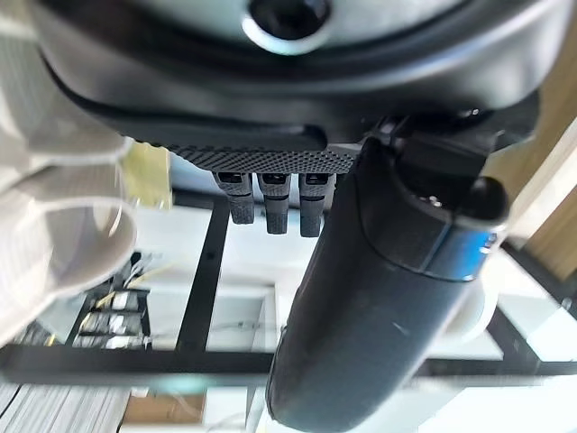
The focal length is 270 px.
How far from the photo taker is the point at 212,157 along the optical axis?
8.1 centimetres

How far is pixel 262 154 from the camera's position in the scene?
0.076m

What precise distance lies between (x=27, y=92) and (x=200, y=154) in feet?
0.584

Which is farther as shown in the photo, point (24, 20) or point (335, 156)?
point (24, 20)

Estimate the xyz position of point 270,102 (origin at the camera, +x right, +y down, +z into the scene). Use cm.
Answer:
(-0.6, -2.3, 5.0)

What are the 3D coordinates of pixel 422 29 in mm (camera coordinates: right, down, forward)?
(17, -29, 40)

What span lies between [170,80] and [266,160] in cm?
3.7

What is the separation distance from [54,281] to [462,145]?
30.0 cm

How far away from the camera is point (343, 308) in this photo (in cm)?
6.3

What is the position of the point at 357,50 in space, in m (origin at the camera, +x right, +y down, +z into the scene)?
(0.009, -0.028, 0.043)

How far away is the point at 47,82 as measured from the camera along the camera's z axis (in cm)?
17.5

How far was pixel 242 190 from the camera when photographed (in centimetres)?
12.9

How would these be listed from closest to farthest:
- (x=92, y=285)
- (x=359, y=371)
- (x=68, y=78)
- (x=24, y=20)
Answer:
(x=68, y=78), (x=359, y=371), (x=24, y=20), (x=92, y=285)

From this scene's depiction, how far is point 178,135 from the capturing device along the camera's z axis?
5.9 cm

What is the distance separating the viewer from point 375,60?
43 mm

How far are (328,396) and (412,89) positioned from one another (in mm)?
79

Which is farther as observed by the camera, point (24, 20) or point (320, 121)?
point (24, 20)

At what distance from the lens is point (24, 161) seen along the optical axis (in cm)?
17.8

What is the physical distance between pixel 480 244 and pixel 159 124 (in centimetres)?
6.6

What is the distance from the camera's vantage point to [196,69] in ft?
0.147

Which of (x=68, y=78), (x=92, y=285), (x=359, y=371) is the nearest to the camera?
(x=68, y=78)

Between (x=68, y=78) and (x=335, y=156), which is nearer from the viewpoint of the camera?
(x=68, y=78)
